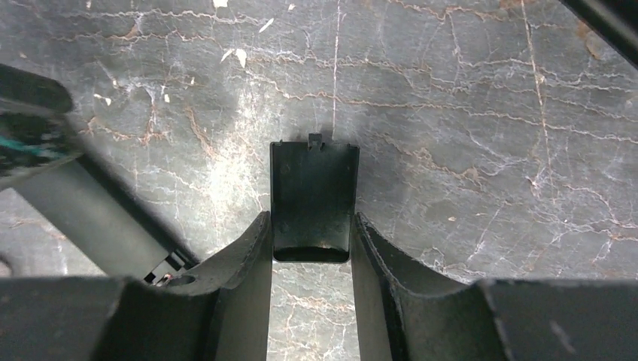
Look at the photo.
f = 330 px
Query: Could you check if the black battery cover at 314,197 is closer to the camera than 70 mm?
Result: No
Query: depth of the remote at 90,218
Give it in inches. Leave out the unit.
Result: 6.5
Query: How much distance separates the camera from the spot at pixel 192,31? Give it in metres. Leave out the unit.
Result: 0.146
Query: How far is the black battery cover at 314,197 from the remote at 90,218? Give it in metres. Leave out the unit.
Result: 0.116
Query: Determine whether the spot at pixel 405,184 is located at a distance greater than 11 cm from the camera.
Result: Yes
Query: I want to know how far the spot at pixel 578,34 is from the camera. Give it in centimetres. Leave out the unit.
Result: 12.7
